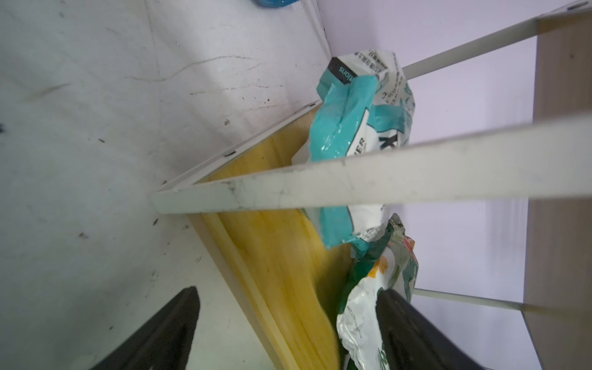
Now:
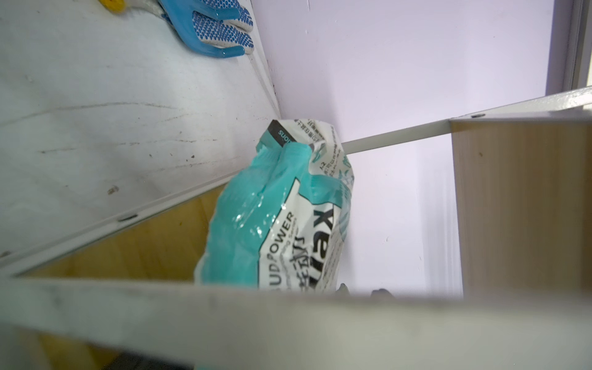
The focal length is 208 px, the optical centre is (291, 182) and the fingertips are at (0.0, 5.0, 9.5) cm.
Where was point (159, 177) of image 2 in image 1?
[250, 115]
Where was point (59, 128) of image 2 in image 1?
[195, 77]
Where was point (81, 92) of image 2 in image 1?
[201, 50]
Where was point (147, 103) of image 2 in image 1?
[236, 56]
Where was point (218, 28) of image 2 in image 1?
out of view
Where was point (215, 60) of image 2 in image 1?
[275, 10]
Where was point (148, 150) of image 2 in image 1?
[241, 93]
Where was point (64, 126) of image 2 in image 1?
[197, 76]
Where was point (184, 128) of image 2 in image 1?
[261, 76]
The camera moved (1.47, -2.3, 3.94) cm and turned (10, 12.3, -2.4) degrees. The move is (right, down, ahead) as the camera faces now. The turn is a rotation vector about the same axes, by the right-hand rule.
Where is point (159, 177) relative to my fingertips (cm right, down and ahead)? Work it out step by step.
Match in image 1: (250, 115)
Lens distortion: small
With the camera's turn undone = (250, 115) rotated by (-10, -12.3, 2.4) degrees = (206, 148)
Shift in x = 206 - 159 = 47 px
Pixels from centre = 206 - 291 = -85 px
Depth = (focal length · move right - pixels from centre · move ahead) / shift = (208 · 1.47 - (-85) · 3.94) / 47 = (305.76 - (-334.9)) / 47 = 640.66 / 47 = 13.6 cm
Right of the camera = (x - centre x) · depth / focal length = (159 - 291) · 13.6 / 208 = -8.6 cm
Down from the camera = (y - centre y) · depth / focal length = (177 - 182) · 13.6 / 208 = -0.3 cm
From the fingertips = (right, down, depth) - fingertips = (-8.6, -0.3, 13.6) - (0.0, 5.0, 9.5) = (-8.6, -5.3, 4.1) cm
Between the fingers? no
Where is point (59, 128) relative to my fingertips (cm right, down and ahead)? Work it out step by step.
Match in image 1: (195, 77)
Lens distortion: small
With the camera's turn undone = (195, 77) rotated by (-10, -12.3, 2.4) degrees = (148, 104)
Shift in x = 148 - 59 = 89 px
Pixels from centre = 148 - 291 = -143 px
Depth = (focal length · move right - pixels from centre · move ahead) / shift = (208 · 1.47 - (-143) · 3.94) / 89 = (305.76 - (-563.42)) / 89 = 869.18 / 89 = 9.8 cm
Right of the camera = (x - centre x) · depth / focal length = (59 - 291) · 9.8 / 208 = -10.9 cm
Down from the camera = (y - centre y) · depth / focal length = (128 - 182) · 9.8 / 208 = -2.5 cm
From the fingertips = (right, down, depth) - fingertips = (-10.9, -2.5, 9.8) - (0.0, 5.0, 9.5) = (-10.9, -7.5, 0.3) cm
Between the fingers? no
